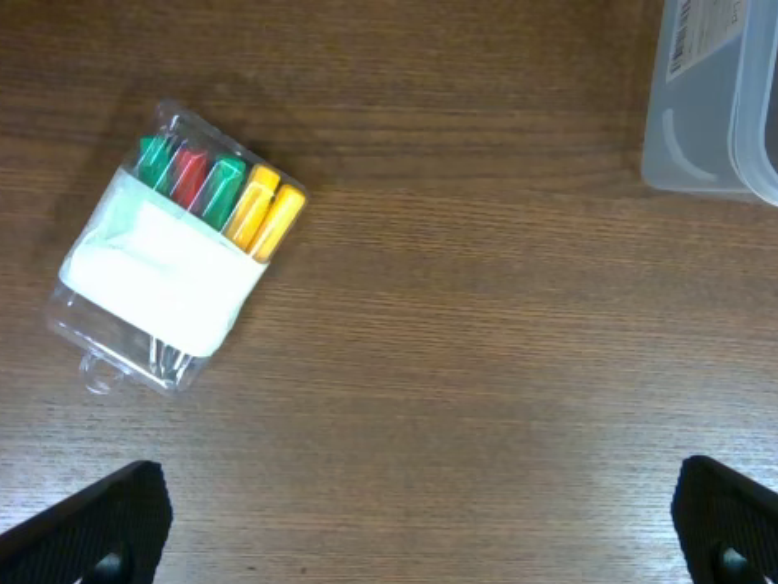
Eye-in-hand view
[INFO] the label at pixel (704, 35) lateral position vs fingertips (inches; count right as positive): 4
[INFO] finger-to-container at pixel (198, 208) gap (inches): 7
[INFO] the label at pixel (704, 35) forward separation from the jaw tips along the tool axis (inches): 6
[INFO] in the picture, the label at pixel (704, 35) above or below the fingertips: above
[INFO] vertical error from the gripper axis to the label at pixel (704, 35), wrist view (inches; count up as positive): 3
